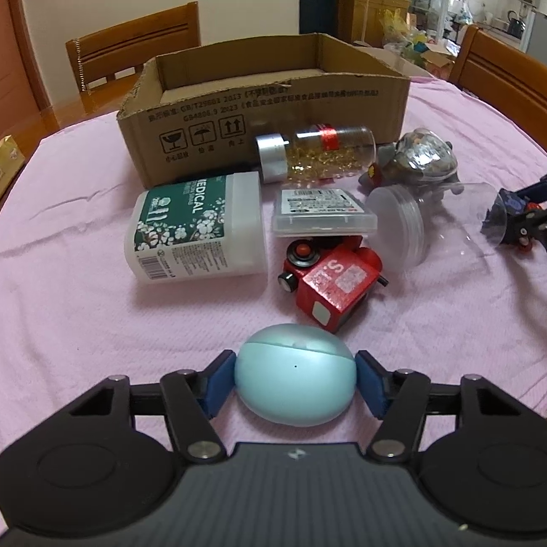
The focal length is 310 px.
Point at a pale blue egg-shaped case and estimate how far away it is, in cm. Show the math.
Location: (295, 372)
Endpoints: (235, 365), (356, 384)
Apparent size = √((356 − 235)² + (384 − 365)²) = 122 px
Physical size ≈ 5.6 cm
Distance = focal length × physical size / apparent size = 310 × 5.6 / 122 = 14.2 cm
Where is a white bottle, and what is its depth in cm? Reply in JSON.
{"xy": [199, 227], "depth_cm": 16.1}
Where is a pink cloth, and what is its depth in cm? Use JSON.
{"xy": [68, 316], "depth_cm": 17.4}
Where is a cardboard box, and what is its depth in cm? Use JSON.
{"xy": [257, 113], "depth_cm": 21.9}
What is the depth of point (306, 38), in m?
0.358
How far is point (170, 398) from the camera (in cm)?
8.1
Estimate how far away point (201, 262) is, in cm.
16.9
